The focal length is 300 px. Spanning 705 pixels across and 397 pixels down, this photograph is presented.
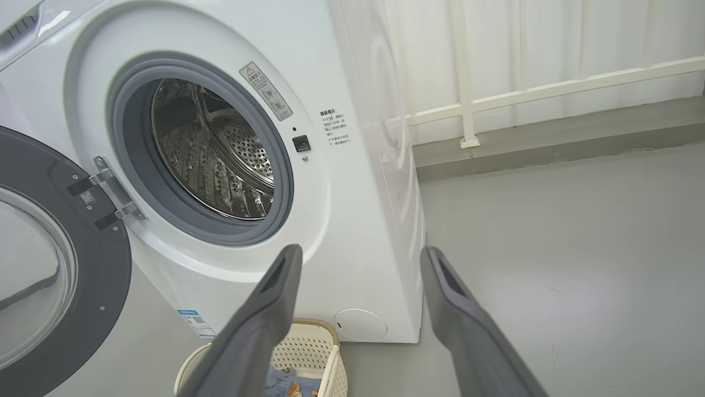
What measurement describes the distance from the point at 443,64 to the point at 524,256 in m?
0.697

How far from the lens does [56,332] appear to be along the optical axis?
1.458ft

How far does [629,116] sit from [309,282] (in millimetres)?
1191

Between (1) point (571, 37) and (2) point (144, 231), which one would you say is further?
(1) point (571, 37)

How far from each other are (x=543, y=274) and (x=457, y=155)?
1.874 ft

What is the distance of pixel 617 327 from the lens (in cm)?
49.9

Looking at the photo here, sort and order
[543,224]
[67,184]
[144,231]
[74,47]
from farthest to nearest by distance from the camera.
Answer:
[543,224] → [144,231] → [67,184] → [74,47]

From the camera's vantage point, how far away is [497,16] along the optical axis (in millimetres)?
946

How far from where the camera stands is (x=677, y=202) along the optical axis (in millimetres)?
701

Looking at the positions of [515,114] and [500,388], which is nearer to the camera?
[500,388]

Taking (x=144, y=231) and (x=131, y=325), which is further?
(x=131, y=325)

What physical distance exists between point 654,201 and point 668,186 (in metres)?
0.086

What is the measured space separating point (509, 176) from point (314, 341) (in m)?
0.835

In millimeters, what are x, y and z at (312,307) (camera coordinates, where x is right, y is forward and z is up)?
(-76, 563, -205)

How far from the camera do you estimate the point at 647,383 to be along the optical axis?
1.364 ft

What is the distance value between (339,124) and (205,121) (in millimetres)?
456

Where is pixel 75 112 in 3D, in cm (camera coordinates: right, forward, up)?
(-43.1, 44.7, 13.4)

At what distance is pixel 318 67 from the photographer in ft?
1.094

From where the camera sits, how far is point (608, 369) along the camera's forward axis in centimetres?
45.0

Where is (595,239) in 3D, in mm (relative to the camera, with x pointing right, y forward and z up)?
(562, 681, -96)

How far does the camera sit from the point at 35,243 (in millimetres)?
420

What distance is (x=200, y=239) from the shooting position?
0.559 meters

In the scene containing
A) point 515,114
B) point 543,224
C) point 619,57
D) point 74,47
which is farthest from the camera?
point 515,114
